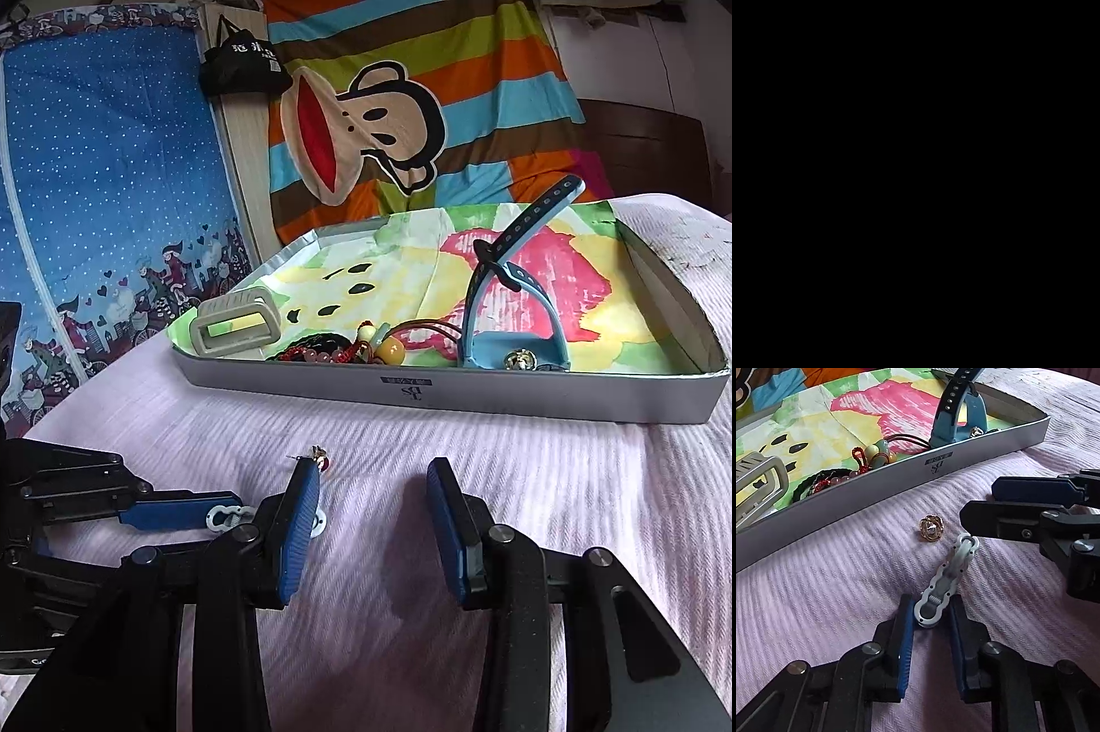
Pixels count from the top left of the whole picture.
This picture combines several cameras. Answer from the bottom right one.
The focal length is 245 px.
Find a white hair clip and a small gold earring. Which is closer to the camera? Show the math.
White hair clip: at (947, 578), depth: about 11.7 cm
Small gold earring: at (931, 529), depth: about 13.9 cm
Compare the depths: 11.7 < 13.9
Closer: white hair clip
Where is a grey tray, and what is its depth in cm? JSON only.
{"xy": [859, 494], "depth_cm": 14.5}
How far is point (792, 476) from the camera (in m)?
0.18
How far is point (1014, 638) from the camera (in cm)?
10.4
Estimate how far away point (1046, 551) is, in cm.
9.0
